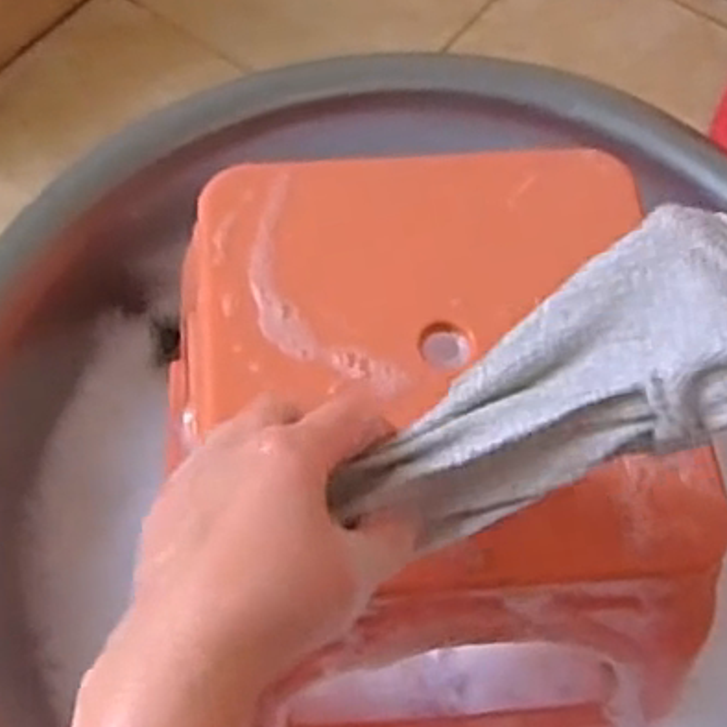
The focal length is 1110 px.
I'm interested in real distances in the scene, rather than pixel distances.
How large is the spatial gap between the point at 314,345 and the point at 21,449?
0.803 feet

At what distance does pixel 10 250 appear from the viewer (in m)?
0.635

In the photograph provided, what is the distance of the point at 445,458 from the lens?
386mm

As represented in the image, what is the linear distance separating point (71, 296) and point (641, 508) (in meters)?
0.371

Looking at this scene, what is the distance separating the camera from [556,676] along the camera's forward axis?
24.75 inches

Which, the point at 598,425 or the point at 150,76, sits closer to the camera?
the point at 598,425

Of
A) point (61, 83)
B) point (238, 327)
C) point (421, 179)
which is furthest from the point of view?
point (61, 83)

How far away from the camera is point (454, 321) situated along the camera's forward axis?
0.508 metres

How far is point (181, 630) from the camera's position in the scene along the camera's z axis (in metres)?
0.313

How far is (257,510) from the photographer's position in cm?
34.1

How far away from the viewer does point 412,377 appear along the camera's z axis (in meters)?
0.492

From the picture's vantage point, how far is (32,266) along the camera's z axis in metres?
0.647

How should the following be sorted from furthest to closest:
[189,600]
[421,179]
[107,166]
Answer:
[107,166], [421,179], [189,600]

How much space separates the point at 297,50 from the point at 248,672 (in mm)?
707

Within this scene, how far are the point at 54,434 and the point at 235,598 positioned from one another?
0.394m

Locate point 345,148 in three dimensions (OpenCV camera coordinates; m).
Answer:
(-0.012, -0.143, 0.726)

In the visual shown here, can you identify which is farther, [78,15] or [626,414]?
[78,15]

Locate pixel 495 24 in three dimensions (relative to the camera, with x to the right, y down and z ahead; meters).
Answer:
(0.115, -0.295, 0.948)

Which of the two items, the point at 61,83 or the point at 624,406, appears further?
the point at 61,83

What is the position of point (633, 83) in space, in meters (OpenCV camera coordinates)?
(0.233, -0.241, 0.943)

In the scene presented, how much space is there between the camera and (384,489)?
0.387m

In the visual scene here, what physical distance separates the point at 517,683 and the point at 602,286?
33.4 centimetres

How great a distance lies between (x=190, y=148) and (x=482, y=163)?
0.751ft
